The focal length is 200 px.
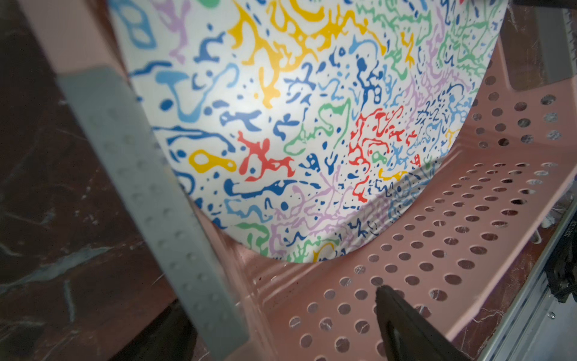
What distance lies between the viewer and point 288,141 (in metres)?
0.105

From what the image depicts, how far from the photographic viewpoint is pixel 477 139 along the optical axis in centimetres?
21.8

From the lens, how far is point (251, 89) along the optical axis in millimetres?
87

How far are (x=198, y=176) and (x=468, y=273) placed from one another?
0.523ft

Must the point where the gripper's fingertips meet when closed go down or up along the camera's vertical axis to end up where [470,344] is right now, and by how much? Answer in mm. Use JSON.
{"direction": "down", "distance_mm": 141}

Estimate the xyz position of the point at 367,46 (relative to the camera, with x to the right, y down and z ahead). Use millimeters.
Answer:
(45, -69, 112)

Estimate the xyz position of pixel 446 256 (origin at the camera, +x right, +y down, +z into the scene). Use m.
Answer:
(0.106, 0.048, 0.135)

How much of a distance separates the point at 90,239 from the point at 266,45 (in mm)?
133

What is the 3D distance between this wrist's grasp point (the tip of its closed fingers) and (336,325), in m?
0.049

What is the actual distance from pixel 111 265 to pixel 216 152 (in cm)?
9.6

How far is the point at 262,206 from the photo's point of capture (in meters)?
0.107

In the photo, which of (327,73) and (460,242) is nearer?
(327,73)

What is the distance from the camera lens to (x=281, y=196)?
4.48 inches

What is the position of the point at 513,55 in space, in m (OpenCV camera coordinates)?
(0.321, -0.166, 0.287)

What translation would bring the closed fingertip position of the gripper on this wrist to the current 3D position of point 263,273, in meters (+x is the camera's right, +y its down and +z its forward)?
(-0.018, 0.012, 0.049)

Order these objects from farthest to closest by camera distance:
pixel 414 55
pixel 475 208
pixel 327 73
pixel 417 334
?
pixel 475 208 → pixel 414 55 → pixel 327 73 → pixel 417 334

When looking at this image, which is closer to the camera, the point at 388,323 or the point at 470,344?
the point at 388,323

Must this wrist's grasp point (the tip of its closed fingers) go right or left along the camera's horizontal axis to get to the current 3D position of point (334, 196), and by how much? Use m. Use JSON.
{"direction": "right", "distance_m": 0.033}

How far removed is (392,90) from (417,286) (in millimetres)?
119

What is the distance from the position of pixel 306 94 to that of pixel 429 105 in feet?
0.397

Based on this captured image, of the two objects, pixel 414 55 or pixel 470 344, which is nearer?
pixel 414 55

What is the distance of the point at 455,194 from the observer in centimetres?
18.1

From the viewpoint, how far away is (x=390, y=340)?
83 mm

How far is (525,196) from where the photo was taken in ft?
0.505

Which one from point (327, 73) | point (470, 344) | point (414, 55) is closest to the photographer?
point (327, 73)

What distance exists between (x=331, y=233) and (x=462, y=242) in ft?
0.297

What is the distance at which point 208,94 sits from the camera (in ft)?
0.254
